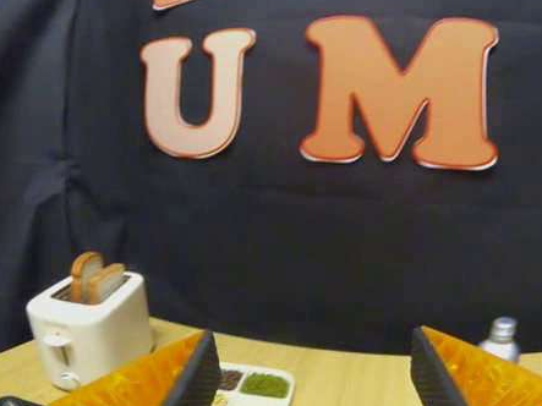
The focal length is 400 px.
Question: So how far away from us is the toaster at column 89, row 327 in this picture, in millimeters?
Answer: 453 mm

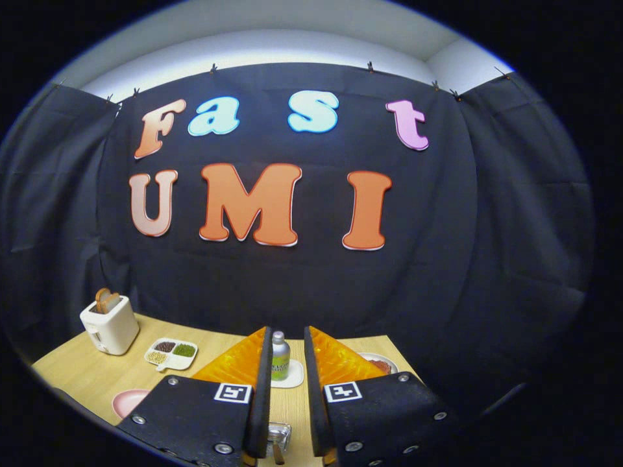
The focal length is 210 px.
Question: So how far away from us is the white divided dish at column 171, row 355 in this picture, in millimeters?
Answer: 441 mm

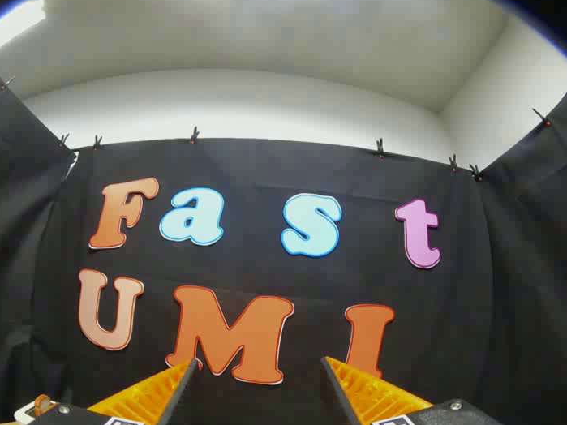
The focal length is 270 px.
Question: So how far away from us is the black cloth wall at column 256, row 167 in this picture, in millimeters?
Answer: 941 mm

